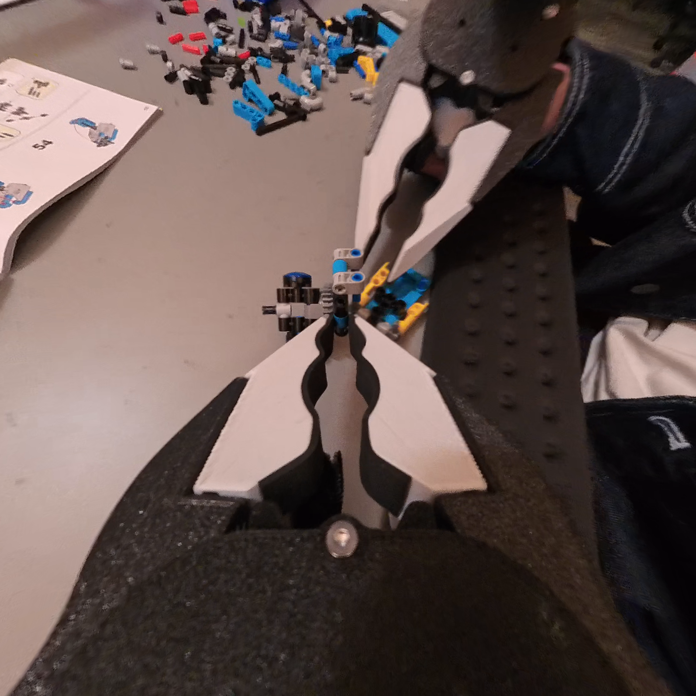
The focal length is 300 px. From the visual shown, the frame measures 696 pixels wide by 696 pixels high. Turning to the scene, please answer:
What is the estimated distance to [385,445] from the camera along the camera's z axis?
0.240 ft

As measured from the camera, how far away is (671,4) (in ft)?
8.731

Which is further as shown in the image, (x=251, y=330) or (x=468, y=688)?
(x=251, y=330)

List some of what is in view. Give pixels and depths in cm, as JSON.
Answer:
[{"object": "black dimpled panel", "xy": [505, 298], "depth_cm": 20.6}, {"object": "grey table", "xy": [164, 337], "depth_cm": 18.0}, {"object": "open instruction booklet", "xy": [49, 145], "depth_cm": 21.2}]

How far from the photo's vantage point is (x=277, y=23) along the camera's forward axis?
0.324m

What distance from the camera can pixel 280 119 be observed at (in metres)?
0.273

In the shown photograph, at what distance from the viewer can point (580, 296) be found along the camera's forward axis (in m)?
0.252

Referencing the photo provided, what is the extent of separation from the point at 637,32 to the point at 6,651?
442.6cm

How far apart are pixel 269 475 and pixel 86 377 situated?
162 millimetres

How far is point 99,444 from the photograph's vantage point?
15.3 cm

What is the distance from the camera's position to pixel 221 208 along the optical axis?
0.223 metres

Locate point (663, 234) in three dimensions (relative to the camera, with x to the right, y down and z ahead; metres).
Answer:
(0.220, -0.080, 0.209)

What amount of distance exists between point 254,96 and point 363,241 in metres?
0.206

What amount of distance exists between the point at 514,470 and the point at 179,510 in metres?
0.072

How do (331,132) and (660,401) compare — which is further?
(331,132)

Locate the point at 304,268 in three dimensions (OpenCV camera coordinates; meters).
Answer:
(-0.033, -0.059, 0.216)

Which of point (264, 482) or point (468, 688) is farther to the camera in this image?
point (264, 482)

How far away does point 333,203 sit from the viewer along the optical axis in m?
0.246
